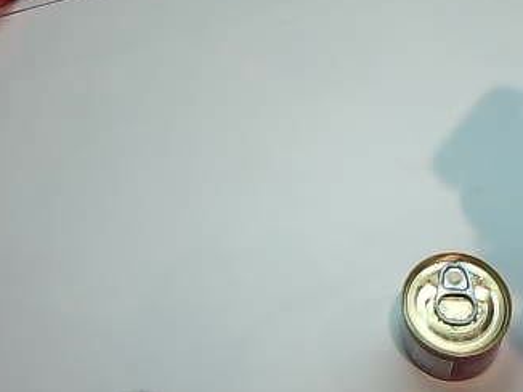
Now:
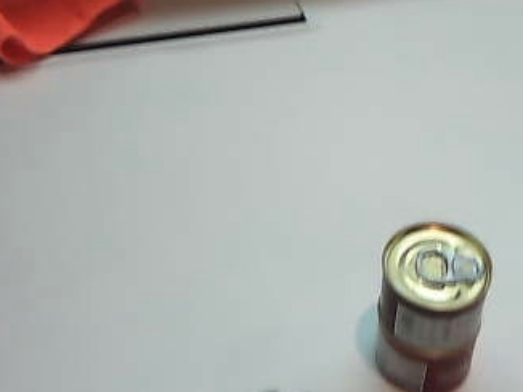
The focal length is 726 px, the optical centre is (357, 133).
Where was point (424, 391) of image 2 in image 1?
[451, 378]
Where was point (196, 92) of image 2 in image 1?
[185, 30]
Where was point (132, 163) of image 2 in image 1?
[125, 126]
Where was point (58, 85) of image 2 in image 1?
[35, 34]
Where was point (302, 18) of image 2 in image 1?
out of view
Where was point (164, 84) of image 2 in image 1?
[149, 23]
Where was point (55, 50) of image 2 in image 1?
out of view
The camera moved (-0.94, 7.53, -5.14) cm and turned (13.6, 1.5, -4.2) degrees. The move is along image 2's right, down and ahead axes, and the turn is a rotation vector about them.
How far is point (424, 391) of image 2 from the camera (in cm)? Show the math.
Same point in image 1: (451, 378)
Lens distortion: small
Corrected for the turn = (451, 378) rotated by (-13.6, -1.5, 4.2) degrees = (415, 596)
Disparity in y = 596 - 391 = 205 px
Pixels from centre = 596 - 133 = 463 px
Depth = (focal length * move down - pixels from centre * move ahead) / disparity = (726 * 7.53 - 463 * (-5.14)) / 205 = (5466.78 - (-2379.82)) / 205 = 7846.6 / 205 = 38.3 cm
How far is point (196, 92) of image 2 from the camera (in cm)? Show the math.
Same point in image 1: (185, 30)
Lens distortion: small
Corrected for the turn = (185, 30) rotated by (-13.6, -1.5, 4.2) degrees = (168, 190)
Disparity in y = 190 - 92 = 98 px
Pixels from centre = 190 - 133 = 57 px
Depth = (focal length * move down - pixels from centre * move ahead) / disparity = (726 * 7.53 - 57 * (-5.14)) / 98 = (5466.78 - (-292.98)) / 98 = 5759.76 / 98 = 58.8 cm
